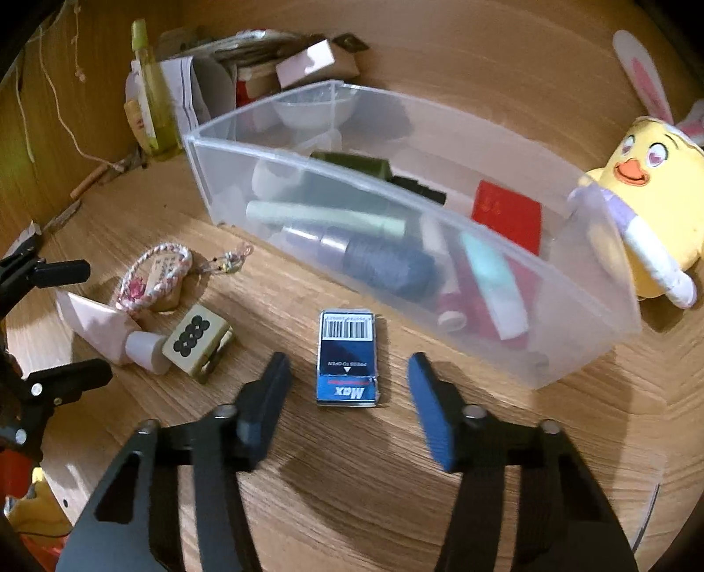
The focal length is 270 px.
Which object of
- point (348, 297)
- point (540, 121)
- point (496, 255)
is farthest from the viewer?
point (540, 121)

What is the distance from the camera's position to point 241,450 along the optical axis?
0.203 feet

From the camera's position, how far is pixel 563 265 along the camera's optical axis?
0.522 feet

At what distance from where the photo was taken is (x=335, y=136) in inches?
9.71

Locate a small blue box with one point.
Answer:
[348, 358]

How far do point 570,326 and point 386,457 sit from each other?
95 mm

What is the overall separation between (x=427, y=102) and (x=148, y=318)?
0.863 ft

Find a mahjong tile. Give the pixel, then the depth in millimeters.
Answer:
[196, 336], 119 millimeters

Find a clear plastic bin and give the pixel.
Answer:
[584,351]

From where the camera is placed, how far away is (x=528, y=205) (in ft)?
0.550

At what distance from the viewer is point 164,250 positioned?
16.3 centimetres

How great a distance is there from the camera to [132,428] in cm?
9.9

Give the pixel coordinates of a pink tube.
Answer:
[106,327]

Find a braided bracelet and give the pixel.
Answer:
(154,273)

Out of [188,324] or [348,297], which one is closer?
[188,324]

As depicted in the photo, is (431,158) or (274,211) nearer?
(274,211)

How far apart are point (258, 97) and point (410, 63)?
0.183 m

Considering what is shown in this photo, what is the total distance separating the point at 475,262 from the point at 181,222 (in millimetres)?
221

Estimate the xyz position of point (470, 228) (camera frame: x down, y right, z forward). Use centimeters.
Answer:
(-2.1, 4.0, 8.1)

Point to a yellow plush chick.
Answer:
[651,207]

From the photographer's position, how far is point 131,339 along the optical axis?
0.363 ft

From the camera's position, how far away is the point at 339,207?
0.110 m

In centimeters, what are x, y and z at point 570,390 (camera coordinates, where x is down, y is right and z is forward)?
(6.1, 13.7, 11.6)
